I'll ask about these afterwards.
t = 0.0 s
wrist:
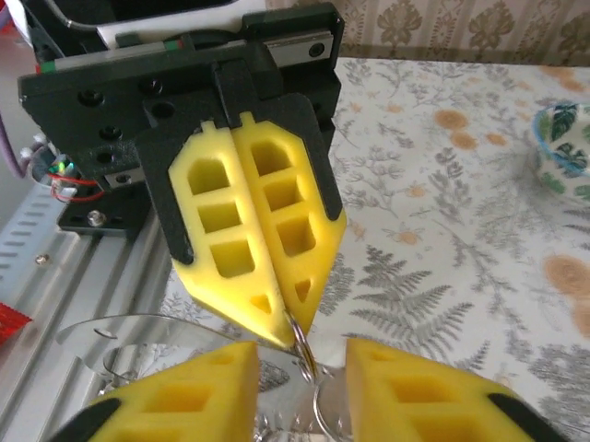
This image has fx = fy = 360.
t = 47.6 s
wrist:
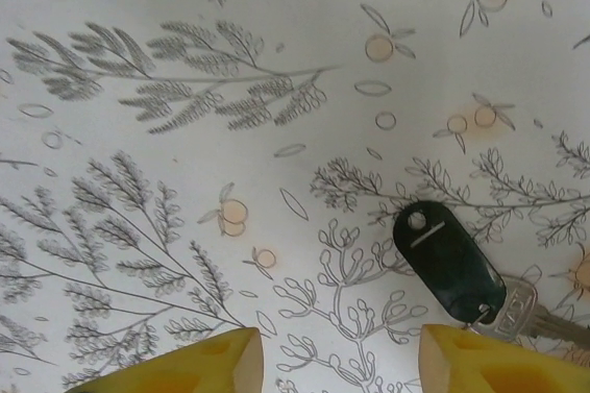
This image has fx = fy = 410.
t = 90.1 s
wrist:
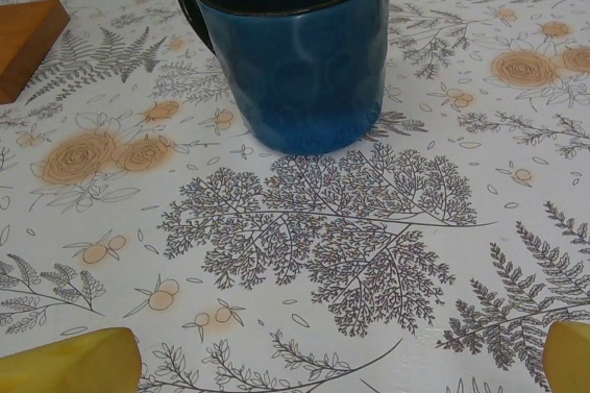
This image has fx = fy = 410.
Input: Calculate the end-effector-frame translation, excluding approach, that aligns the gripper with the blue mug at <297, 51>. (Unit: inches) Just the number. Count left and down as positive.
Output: [+0.7, -2.1]
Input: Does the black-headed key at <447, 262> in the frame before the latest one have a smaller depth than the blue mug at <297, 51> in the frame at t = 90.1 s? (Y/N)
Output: Y
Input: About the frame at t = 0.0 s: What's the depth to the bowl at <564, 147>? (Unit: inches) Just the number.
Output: 14.3
